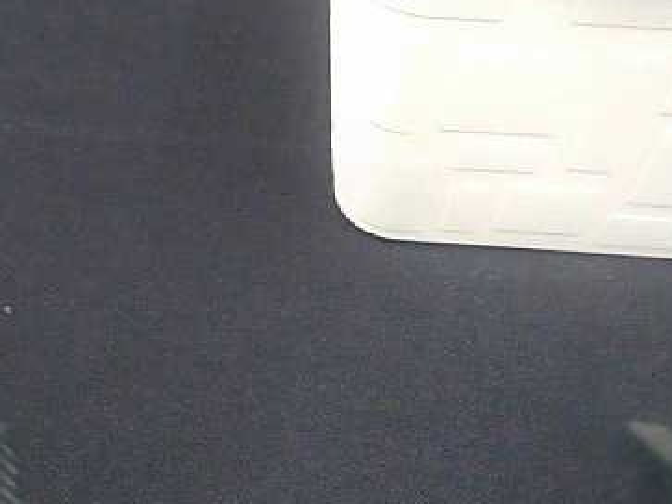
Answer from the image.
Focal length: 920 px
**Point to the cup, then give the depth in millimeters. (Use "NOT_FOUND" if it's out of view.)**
NOT_FOUND

**Camera distance of pixel x=571, y=278? Tell me briefly.**
In camera coordinates, pixel x=571, y=278 has a depth of 451 mm.

**Where in the image do you see the white bin, and how far from the camera (in millimeters)? (Use "NOT_FOUND" if it's out of view.)**
x=591, y=95, 360 mm

